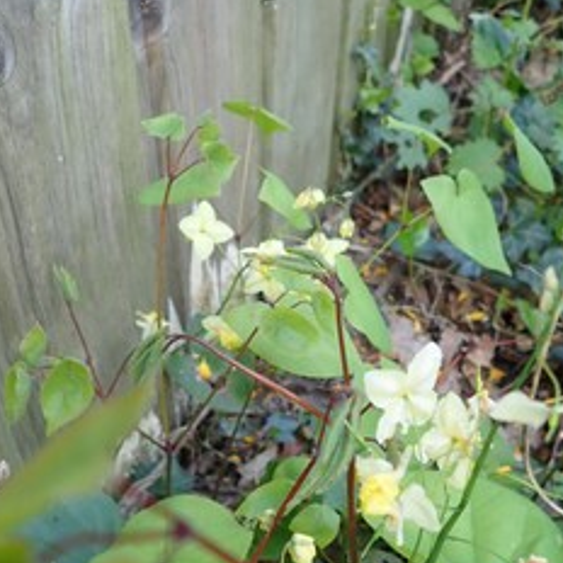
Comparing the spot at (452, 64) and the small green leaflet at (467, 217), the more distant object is the spot at (452, 64).
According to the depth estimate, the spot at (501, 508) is 55.6 cm from the camera.
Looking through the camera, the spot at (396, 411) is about 42.6 cm away.
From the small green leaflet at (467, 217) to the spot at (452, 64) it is 48.6 cm.
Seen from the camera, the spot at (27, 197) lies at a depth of 52.8 cm.
